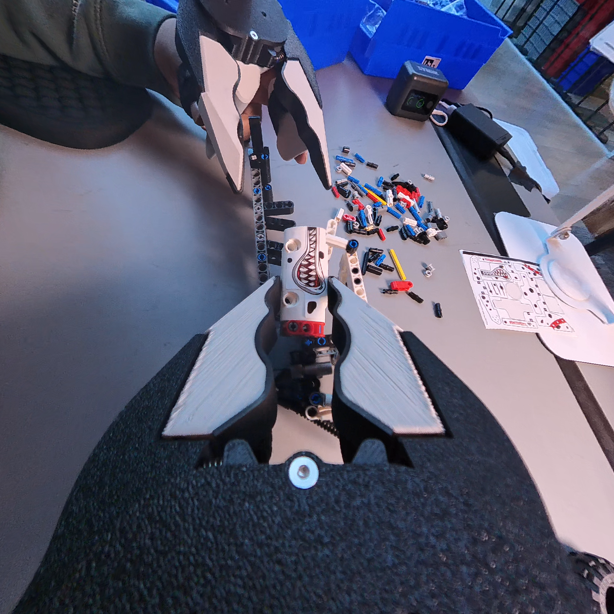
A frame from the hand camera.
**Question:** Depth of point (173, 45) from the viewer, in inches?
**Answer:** 8.6 inches.

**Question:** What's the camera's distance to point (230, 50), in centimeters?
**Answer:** 19.5 centimeters.

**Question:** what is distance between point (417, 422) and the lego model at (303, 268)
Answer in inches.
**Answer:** 3.9 inches.

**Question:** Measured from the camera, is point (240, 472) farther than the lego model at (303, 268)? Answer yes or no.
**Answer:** No.

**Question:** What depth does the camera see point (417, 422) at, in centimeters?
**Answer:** 6.5 centimeters.

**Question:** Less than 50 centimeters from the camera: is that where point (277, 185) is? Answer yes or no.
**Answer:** Yes.

